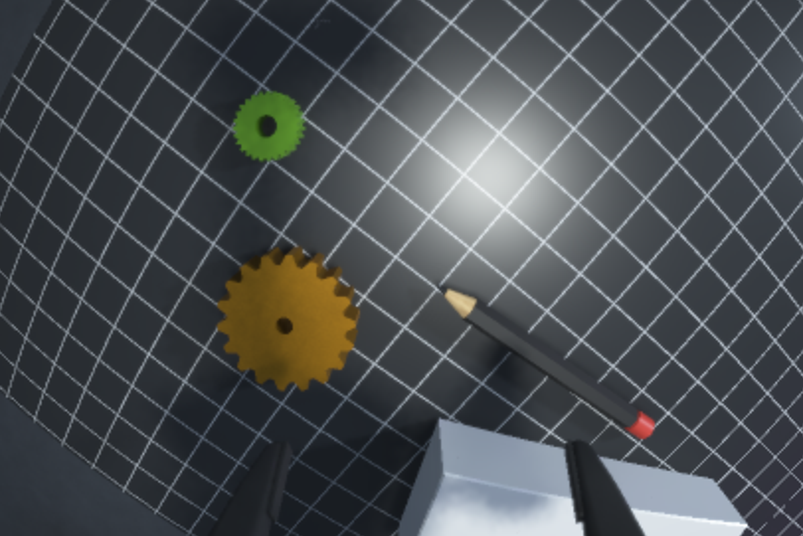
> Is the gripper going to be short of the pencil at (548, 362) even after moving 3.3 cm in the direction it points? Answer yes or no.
Yes.
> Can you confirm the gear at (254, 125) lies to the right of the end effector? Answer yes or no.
No.
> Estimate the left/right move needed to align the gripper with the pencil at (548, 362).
The lateral shift required before the jaws line up with the pencil at (548, 362) is 4.3 cm right.
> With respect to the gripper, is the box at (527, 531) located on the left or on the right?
To line up with the box at (527, 531), the gripper must shift right.
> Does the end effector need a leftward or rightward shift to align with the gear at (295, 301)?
The lateral correction needed for the gear at (295, 301) is to the left.
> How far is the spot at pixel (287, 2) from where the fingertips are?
The straight-line distance between the gripper tips and the spot at pixel (287, 2) is 15.5 cm.
